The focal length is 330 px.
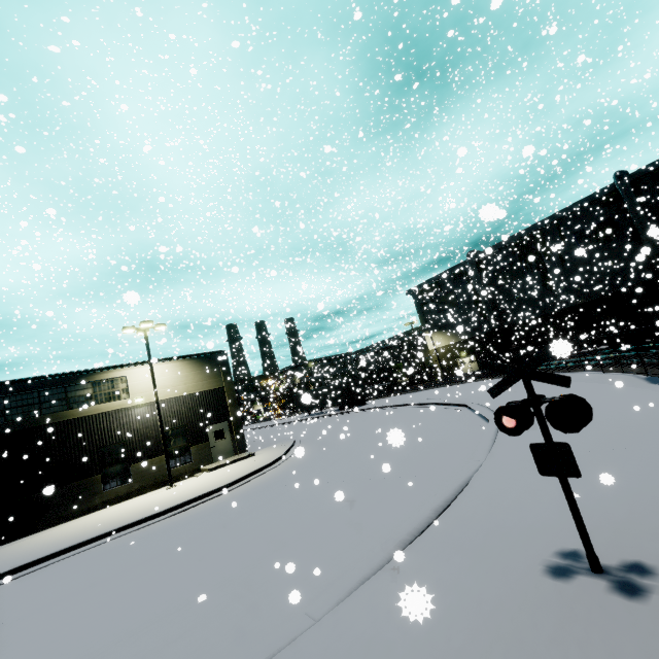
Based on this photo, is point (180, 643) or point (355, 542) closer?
point (180, 643)

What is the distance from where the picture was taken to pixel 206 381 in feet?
78.5

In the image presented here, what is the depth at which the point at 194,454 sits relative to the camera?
22.1m

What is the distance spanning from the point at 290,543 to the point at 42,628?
5.13m

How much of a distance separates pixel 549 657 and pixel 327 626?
2477 millimetres

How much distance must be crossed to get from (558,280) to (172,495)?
4388 centimetres

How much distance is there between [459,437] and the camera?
13422mm

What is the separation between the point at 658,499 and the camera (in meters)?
5.06

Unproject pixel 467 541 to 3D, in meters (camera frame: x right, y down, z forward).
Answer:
(2.24, 3.42, 5.33)

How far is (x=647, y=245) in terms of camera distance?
104ft

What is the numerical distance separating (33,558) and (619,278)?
45.1m

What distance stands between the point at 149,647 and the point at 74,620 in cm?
294

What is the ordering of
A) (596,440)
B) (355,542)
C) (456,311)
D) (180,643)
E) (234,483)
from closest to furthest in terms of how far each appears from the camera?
(180,643) < (355,542) < (596,440) < (234,483) < (456,311)

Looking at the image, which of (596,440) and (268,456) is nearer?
(596,440)

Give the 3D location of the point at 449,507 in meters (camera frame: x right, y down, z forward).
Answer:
(2.45, 3.63, 6.73)

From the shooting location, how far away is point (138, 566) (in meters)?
8.66

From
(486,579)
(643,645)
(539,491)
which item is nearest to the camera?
(643,645)

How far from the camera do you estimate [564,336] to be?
3947 centimetres

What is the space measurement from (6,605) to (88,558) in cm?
220

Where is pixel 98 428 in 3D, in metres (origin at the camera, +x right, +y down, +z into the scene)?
(-13.79, 5.93, 19.66)

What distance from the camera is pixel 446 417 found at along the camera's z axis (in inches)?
734

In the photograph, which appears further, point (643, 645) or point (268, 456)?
point (268, 456)

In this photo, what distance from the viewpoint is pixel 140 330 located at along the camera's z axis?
21.5 meters
